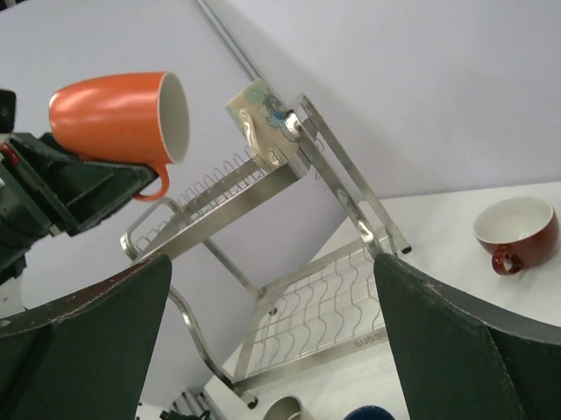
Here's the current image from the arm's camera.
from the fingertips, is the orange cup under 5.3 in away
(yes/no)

No.

